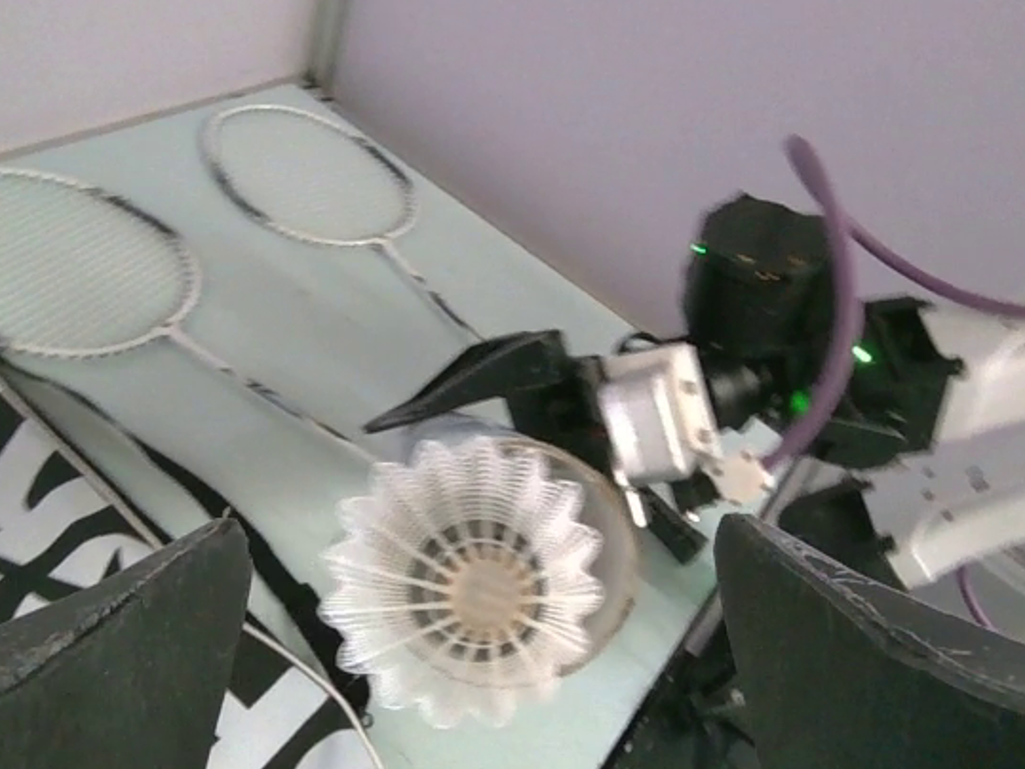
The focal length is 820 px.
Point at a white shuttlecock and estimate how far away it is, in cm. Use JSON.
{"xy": [461, 602], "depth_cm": 21.2}
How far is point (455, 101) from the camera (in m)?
0.93
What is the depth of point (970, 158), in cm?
67.1
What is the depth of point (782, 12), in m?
0.70
